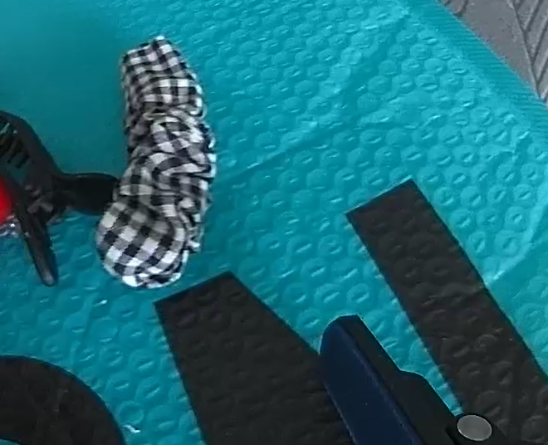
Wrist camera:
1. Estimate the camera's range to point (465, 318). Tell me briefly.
Looks like 5.1 in.
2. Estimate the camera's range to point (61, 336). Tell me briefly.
Looks like 5.3 in.
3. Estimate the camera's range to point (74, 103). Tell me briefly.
Looks like 7.2 in.
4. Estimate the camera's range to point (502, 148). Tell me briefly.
Looks like 6.1 in.
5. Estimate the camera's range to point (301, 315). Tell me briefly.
Looks like 5.4 in.
